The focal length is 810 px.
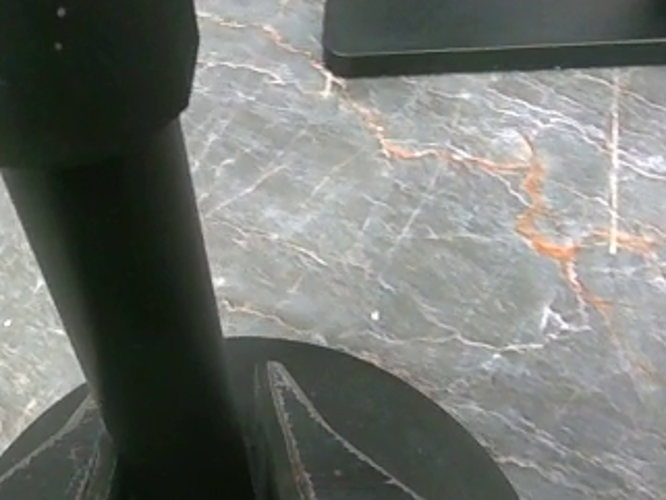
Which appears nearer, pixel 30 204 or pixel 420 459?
pixel 30 204

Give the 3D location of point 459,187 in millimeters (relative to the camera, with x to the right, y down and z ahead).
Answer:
(32, -16, 214)

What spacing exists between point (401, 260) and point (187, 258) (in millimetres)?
127

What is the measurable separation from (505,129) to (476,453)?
0.10 metres

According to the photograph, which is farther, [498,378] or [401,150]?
[401,150]

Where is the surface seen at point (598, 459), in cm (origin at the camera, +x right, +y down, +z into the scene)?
(5.3, 4.2, 17.0)

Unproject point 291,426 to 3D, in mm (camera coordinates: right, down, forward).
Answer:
(-6, 24, 109)

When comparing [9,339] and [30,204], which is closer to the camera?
[30,204]

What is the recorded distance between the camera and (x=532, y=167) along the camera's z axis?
216mm

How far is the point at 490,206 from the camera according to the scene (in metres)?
0.21

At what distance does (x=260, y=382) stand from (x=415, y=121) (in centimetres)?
11.3

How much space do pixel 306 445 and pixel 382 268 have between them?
10.1 cm

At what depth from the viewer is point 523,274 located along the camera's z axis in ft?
0.65

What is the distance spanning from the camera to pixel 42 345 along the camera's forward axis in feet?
0.63

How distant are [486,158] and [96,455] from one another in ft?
0.49

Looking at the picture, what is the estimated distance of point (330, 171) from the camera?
0.722 ft

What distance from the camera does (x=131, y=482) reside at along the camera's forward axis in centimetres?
10.0

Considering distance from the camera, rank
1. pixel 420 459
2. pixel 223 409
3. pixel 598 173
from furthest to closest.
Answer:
pixel 598 173
pixel 420 459
pixel 223 409

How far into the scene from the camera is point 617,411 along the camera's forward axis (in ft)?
0.58

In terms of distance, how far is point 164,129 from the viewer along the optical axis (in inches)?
2.67

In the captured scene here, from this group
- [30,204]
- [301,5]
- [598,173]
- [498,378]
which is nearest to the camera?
[30,204]

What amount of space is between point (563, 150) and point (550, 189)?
0.01 meters

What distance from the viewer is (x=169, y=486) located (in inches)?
3.88
